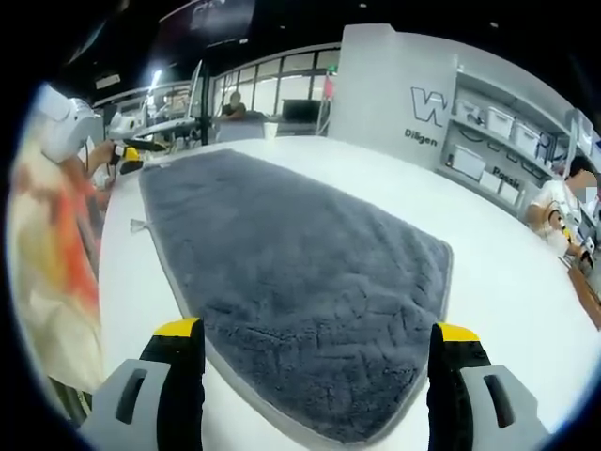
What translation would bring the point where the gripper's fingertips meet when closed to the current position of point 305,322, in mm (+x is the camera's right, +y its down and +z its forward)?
(-15, 15, 19)

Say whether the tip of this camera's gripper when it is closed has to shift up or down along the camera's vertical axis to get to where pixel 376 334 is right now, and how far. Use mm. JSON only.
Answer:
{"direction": "down", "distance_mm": 26}

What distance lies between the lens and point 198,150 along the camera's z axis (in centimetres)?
62.9

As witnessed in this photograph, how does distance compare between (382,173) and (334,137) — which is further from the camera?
(334,137)

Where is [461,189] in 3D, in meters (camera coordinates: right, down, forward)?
(0.697, -0.206, 0.713)

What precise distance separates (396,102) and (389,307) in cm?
287.2

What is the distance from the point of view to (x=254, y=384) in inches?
3.89

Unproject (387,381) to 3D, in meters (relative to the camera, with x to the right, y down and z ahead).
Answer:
(0.055, 0.105, 0.107)

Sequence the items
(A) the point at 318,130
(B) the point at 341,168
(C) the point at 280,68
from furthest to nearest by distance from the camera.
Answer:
(C) the point at 280,68 → (A) the point at 318,130 → (B) the point at 341,168

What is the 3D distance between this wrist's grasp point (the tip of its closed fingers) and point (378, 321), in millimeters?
57

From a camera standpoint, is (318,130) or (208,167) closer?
(208,167)

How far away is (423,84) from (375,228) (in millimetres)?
2770

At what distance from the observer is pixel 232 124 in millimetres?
2342

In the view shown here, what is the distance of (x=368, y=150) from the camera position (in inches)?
38.74

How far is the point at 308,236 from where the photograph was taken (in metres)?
0.247

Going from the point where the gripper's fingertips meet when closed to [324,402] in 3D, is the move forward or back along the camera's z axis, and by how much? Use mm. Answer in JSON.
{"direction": "back", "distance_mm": 34}

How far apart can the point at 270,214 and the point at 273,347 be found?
0.192 m

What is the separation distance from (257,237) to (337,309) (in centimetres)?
12.8

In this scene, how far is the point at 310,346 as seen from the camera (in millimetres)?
130

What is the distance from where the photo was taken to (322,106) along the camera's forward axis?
97.77 inches

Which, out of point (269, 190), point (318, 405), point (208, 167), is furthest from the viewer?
point (208, 167)

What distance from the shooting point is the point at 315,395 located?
0.098 metres

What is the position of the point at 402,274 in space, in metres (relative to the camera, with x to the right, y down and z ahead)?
(0.104, 0.046, 0.206)

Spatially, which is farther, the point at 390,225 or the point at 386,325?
the point at 390,225

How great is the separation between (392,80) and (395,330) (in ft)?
9.870

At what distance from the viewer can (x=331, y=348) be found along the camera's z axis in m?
0.130

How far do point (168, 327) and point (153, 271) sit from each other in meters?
0.124
